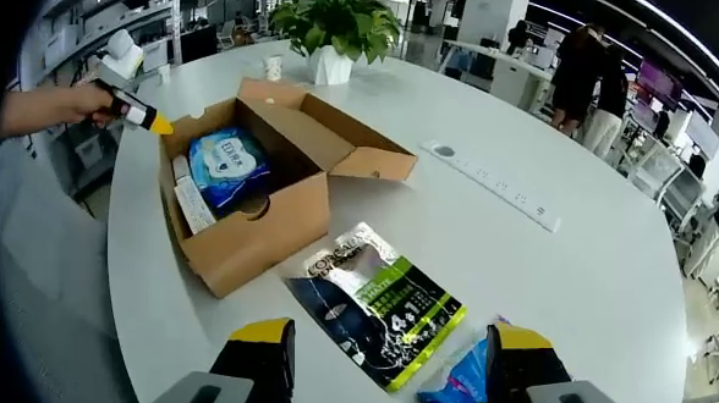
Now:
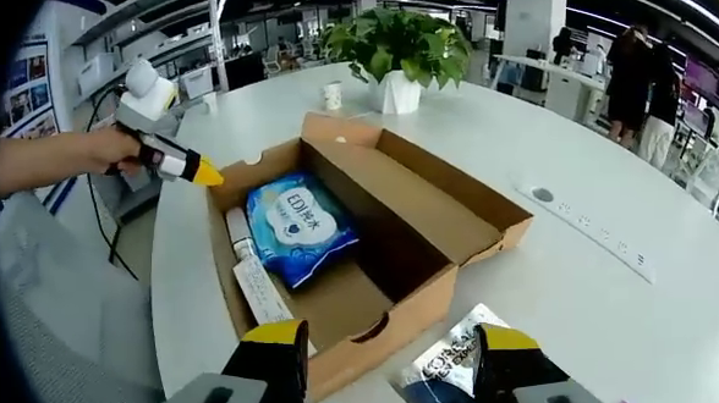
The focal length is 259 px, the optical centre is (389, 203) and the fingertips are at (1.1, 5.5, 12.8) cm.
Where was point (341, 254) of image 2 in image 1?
[256, 182]
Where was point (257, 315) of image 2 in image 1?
[188, 215]
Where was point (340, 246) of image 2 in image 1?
[255, 175]
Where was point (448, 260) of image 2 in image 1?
[320, 169]
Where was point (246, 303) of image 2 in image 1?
[181, 213]
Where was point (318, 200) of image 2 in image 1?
[245, 146]
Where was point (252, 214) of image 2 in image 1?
[193, 158]
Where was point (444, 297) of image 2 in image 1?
[321, 202]
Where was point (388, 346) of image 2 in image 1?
[277, 238]
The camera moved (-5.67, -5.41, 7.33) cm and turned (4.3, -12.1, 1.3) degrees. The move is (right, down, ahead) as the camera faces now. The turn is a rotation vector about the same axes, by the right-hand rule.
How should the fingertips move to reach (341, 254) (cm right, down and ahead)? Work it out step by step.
Match in image 1: (256, 182)
Lens distortion: small
Corrected for the turn = (256, 182) rotated by (-4.3, 12.1, -1.3) degrees = (319, 205)
Parallax in y = 205 − 254 = -49 px
Pixels from centre = 205 − 203 = 2 px
Depth = (focal length × move down − pixels from centre × move ahead) / parallax = (259 × (-5.41) − 2 × 7.33) / (-49) = (-1401.19 − 14.66) / (-49) = -1415.85 / (-49) = 28.9 cm
Right of the camera ≈ -5.5 cm
Down from the camera ≈ 5.8 cm
Offset = (right, down, depth) − fingertips = (-5.5, 5.8, 28.9) − (1.1, 5.5, 12.8) = (-6.6, 0.3, 16.1) cm
Between the fingers? no
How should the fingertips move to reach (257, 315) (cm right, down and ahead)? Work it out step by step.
Match in image 1: (188, 215)
Lens distortion: too large to triangulate
Estimated depth ≈ 16.8 cm
Right of the camera ≈ -10.2 cm
Down from the camera ≈ 8.7 cm
Offset = (right, down, depth) − fingertips = (-10.2, 8.7, 16.8) − (1.1, 5.5, 12.8) = (-11.3, 3.2, 4.0) cm
Between the fingers? no
